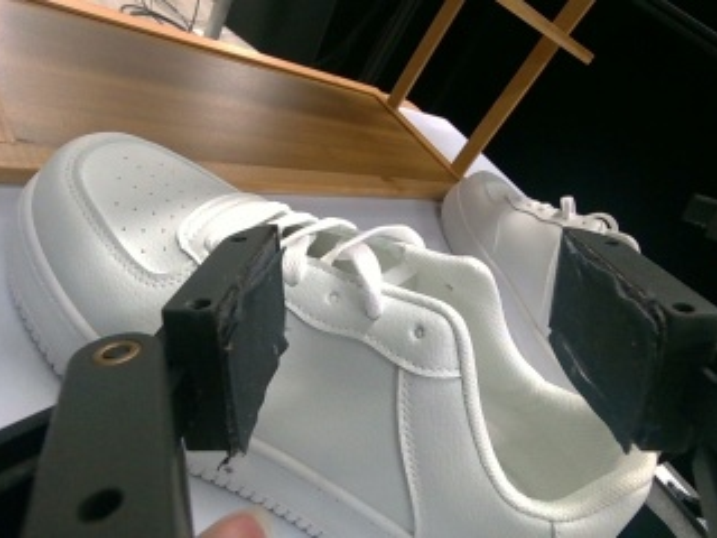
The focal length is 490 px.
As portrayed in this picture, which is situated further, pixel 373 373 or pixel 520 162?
pixel 520 162

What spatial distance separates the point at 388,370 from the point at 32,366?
5.32 inches

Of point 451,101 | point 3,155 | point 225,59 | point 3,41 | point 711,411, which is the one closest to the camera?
point 711,411

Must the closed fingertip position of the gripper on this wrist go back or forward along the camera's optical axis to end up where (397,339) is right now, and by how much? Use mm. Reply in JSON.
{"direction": "forward", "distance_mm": 42}

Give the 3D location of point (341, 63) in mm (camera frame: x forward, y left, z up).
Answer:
(1910, 63, 802)

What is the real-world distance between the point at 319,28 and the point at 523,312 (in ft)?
6.188

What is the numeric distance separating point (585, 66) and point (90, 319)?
136.5cm

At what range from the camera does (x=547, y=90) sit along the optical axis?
1296 mm

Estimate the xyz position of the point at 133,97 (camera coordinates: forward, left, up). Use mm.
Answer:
(347, 156, 119)

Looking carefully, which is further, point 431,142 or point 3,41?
point 431,142

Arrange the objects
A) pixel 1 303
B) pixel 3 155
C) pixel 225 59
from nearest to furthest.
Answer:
1. pixel 1 303
2. pixel 3 155
3. pixel 225 59

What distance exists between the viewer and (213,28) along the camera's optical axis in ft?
6.820

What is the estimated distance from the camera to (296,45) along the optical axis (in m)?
2.026

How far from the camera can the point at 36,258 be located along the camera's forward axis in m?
0.189

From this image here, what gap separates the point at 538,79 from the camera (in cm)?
130.9

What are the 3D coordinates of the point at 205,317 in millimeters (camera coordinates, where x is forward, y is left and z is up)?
(73, 22, -7)

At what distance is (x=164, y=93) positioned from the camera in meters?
0.374

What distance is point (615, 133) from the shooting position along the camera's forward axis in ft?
3.913

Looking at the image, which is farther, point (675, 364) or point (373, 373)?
point (373, 373)

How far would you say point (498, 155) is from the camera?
1409 millimetres

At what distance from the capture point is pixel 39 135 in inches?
10.76

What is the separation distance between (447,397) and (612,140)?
1272 mm

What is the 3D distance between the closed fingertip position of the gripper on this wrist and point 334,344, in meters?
0.056

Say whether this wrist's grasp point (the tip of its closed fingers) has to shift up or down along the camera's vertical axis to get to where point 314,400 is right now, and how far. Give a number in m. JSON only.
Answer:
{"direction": "down", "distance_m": 0.036}

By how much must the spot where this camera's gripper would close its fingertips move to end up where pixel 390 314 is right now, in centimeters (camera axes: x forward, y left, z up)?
(4.4, 0.6, -0.7)

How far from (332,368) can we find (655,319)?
0.107m

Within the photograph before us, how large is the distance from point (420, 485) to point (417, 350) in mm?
44
